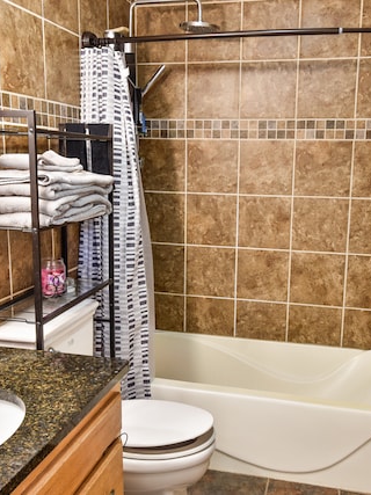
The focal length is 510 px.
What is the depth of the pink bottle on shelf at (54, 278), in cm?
188.6
